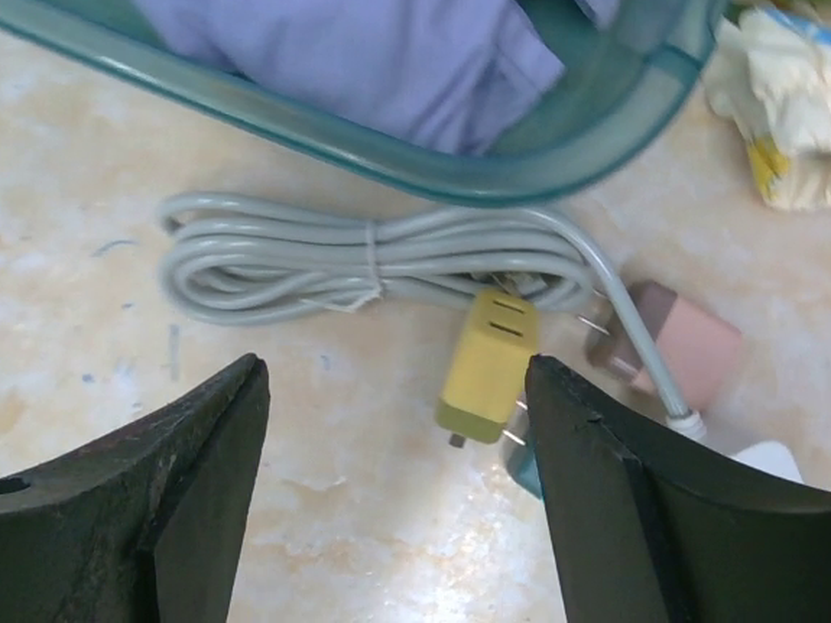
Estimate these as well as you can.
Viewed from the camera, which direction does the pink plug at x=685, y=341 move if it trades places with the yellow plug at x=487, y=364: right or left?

left

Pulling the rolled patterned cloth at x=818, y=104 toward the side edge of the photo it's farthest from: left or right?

left

